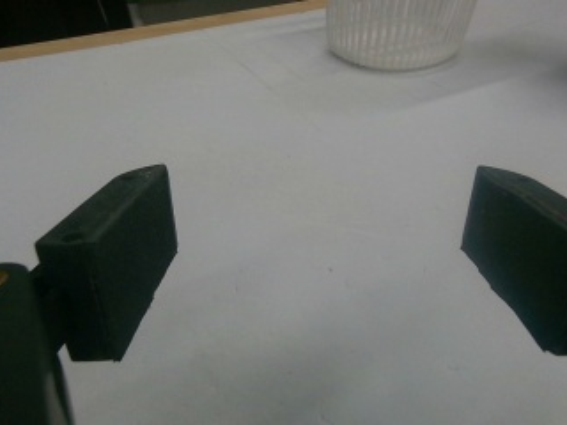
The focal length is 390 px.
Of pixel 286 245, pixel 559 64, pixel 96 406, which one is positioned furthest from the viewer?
pixel 559 64

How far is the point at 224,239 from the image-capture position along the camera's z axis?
0.185m

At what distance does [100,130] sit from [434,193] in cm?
21.3

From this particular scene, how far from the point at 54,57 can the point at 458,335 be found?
383 millimetres

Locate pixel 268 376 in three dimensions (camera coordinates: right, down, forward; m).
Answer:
(-0.005, 0.058, 0.136)

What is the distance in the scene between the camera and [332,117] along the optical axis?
267 millimetres

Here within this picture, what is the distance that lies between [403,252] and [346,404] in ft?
0.248

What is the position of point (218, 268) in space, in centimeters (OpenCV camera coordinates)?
(-2.8, 2.5, 17.2)

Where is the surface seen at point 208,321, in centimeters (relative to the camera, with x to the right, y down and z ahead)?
(-2.9, 4.3, 15.3)

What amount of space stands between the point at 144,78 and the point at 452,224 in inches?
10.21

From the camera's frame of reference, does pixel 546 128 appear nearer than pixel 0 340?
No

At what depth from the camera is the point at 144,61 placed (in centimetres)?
34.0

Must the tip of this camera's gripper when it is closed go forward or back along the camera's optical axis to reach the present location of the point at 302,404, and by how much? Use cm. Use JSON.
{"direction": "forward", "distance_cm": 2.1}

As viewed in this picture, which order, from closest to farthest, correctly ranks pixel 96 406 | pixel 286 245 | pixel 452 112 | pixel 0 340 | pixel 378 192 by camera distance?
pixel 0 340 → pixel 96 406 → pixel 286 245 → pixel 378 192 → pixel 452 112

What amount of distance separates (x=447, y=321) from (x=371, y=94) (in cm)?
19.5

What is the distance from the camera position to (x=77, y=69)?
327 millimetres

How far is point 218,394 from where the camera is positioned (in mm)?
132

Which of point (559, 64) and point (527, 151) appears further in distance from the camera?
point (559, 64)

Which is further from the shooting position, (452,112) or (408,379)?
(452,112)

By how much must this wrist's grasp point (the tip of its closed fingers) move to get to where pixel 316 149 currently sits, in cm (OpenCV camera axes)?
(1.1, -3.4, 13.1)

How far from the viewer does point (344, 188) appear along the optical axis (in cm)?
21.2

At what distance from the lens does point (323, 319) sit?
0.152m

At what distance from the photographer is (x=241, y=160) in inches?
9.12

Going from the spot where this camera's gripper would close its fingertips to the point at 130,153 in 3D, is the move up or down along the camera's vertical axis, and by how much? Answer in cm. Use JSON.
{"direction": "up", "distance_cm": 3.1}

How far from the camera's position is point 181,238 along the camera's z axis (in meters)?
0.186

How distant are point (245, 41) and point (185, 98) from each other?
12.2cm

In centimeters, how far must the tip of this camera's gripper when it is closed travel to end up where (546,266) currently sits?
5.6
